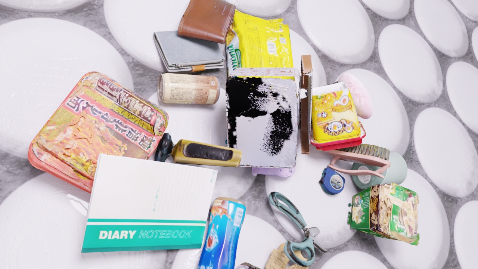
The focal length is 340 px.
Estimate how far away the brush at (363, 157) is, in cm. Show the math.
Opposite edges: (325, 151), (388, 157)
Physical size across the line of sight ≈ 14.0 cm
Apparent size = √((388 - 325)² + (157 - 151)²) = 63 px
Distance from the camera = focal length × physical size / apparent size = 340 × 14.0 / 63 = 75.6 cm
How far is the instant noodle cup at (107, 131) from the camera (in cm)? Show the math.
Opposite edges: (126, 88), (70, 184)
Physical size across the line of sight ≈ 18.7 cm
Apparent size = √((126 - 70)² + (184 - 88)²) = 111 px
Distance from the camera = focal length × physical size / apparent size = 340 × 18.7 / 111 = 57.3 cm
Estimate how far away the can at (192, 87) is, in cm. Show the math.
Opposite edges: (157, 88), (219, 89)
Physical size across the line of sight ≈ 12.5 cm
Apparent size = √((219 - 157)² + (89 - 88)²) = 62 px
Distance from the camera = focal length × physical size / apparent size = 340 × 12.5 / 62 = 68.5 cm
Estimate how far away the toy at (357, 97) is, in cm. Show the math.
Opposite edges: (344, 72), (370, 117)
Physical size across the line of sight ≈ 12.6 cm
Apparent size = √((370 - 344)² + (117 - 72)²) = 52 px
Distance from the camera = focal length × physical size / apparent size = 340 × 12.6 / 52 = 82.4 cm
